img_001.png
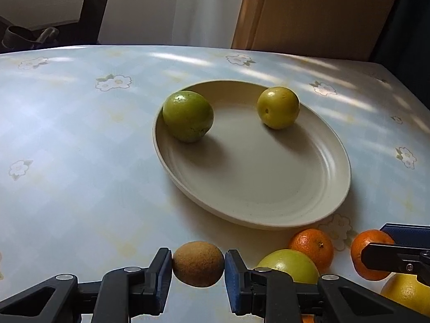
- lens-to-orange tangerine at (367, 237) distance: 195 millimeters.
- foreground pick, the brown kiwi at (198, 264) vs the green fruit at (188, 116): The brown kiwi.
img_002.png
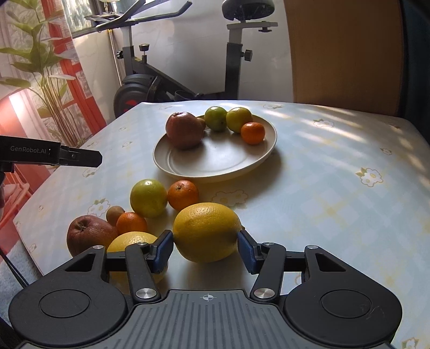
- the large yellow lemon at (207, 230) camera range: 133 millimeters.
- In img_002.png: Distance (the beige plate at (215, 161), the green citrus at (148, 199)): 130 millimeters.
